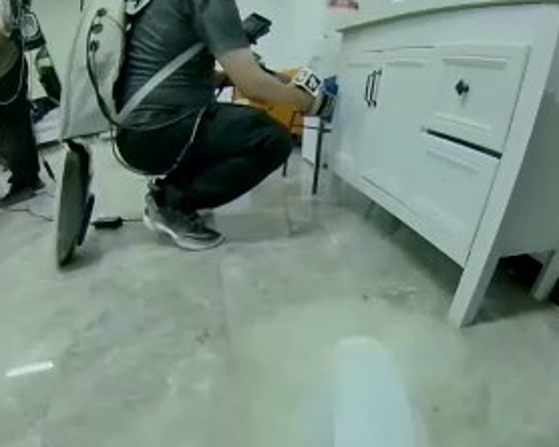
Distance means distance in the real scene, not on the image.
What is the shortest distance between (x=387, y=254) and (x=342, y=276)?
0.765ft

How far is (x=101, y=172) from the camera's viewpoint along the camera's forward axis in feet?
7.13

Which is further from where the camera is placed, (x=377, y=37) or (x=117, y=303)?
(x=377, y=37)

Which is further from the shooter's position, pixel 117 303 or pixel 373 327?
pixel 117 303

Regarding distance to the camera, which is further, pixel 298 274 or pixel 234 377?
pixel 298 274

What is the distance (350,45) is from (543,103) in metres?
0.85

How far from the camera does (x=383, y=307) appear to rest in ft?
2.41

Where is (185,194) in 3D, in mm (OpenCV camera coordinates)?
(-283, -93, 971)

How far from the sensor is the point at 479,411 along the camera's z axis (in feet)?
1.35

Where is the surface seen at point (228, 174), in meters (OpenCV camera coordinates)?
(-0.148, -0.143, 0.928)

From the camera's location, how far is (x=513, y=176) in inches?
19.51

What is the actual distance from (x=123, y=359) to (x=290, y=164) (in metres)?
1.79

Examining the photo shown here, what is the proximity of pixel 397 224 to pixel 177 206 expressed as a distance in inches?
33.64

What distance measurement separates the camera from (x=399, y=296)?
77.4 centimetres

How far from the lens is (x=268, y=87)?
0.93m

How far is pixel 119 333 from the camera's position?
0.68 metres

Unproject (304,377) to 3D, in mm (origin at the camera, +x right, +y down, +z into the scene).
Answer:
(38, 295, 538)

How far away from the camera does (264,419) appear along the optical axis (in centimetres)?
45.7

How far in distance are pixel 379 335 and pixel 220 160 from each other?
646 mm

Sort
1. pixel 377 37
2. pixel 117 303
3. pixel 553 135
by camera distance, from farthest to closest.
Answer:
1. pixel 377 37
2. pixel 117 303
3. pixel 553 135

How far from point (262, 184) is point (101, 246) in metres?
0.88

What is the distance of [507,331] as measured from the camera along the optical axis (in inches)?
24.31

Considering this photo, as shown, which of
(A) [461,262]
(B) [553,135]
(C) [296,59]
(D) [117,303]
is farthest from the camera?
(C) [296,59]
